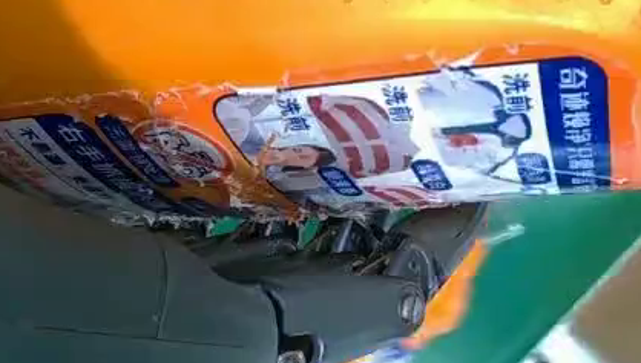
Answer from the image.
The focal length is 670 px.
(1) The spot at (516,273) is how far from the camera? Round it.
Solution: I'd say 61cm.
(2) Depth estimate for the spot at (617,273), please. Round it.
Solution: It's roughly 73cm from the lens.
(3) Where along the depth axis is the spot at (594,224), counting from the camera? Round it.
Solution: Maybe 64cm.
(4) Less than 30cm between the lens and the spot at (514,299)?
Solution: No
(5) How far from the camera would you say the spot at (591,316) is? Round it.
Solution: The spot at (591,316) sits about 73cm away.
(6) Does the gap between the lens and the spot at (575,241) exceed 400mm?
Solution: Yes
